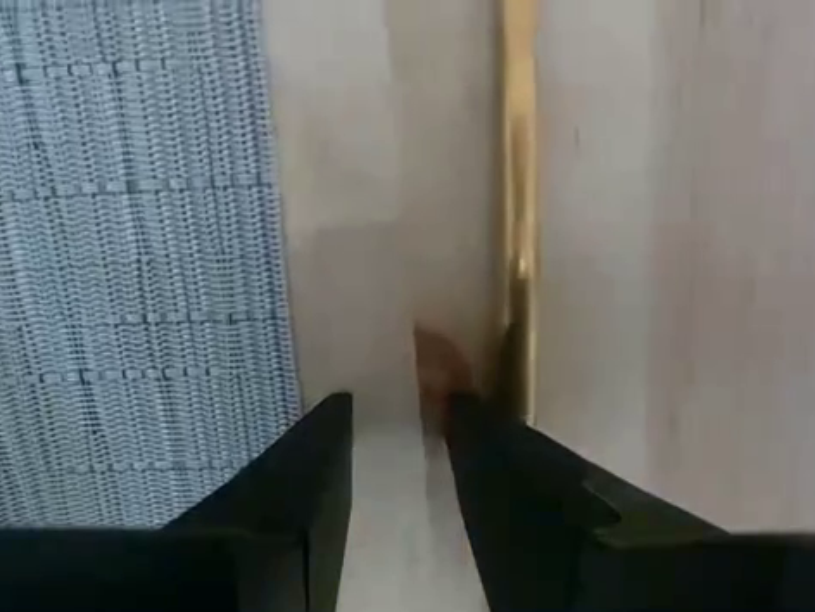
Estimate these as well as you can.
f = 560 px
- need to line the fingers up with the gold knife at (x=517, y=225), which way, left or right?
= right
